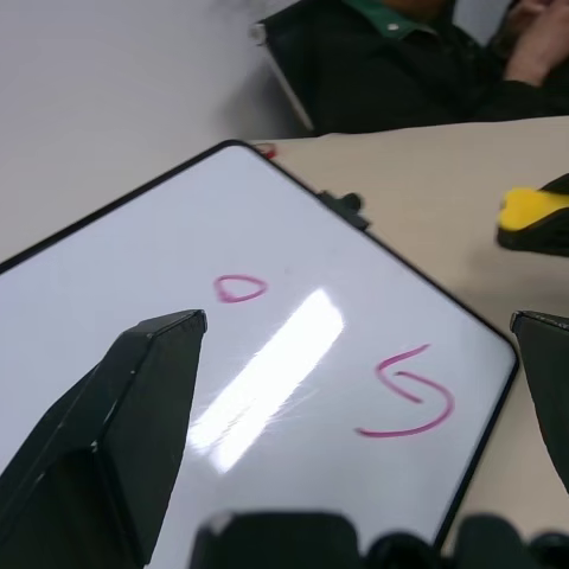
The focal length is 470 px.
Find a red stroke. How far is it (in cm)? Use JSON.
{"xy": [225, 296], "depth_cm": 22.3}
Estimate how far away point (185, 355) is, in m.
0.092
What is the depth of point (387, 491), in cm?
20.1
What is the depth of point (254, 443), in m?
0.190
